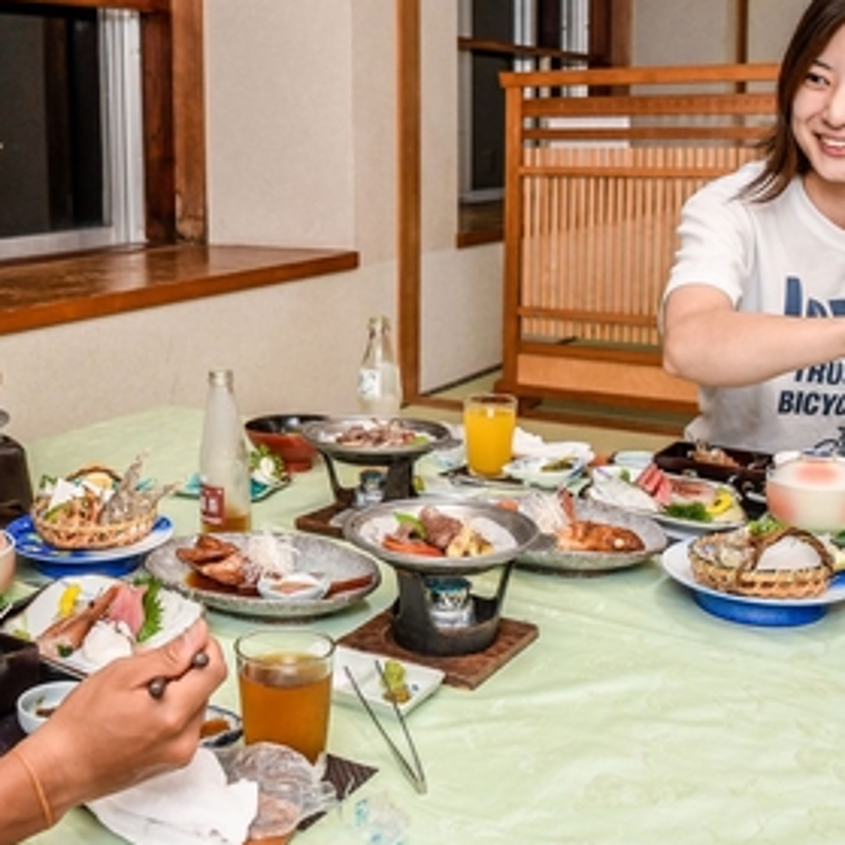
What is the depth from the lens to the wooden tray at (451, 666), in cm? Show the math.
Edge pixels: (338, 638), (522, 651)
Physical size across the line of sight ≈ 17.5 cm
Size in the image = √((522 − 338)² + (651 − 638)²) = 184 px
Focal length ≈ 1290 px
Distance from the camera = focal length × physical size / size in the image = 1290 × 17.5 / 184 = 122.7 cm
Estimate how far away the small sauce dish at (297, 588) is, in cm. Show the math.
Edge pixels: (257, 586), (328, 586)
Physical size across the line of sight ≈ 7.4 cm
Size in the image = 328 − 257 = 71 px
Distance from the camera = focal length × physical size / size in the image = 1290 × 7.4 / 71 = 134.5 cm
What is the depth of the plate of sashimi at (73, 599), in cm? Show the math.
Edge pixels: (3, 632), (204, 609)
Physical size across the line of sight ≈ 19.6 cm
Size in the image = √((204 − 3)² + (632 − 609)²) = 202 px
Distance from the camera = focal length × physical size / size in the image = 1290 × 19.6 / 202 = 125.2 cm
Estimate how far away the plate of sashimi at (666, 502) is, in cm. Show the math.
Edge pixels: (588, 481), (746, 516)
Physical size across the line of sight ≈ 20.2 cm
Size in the image = √((746 − 588)² + (516 − 481)²) = 162 px
Distance from the camera = focal length × physical size / size in the image = 1290 × 20.2 / 162 = 160.9 cm
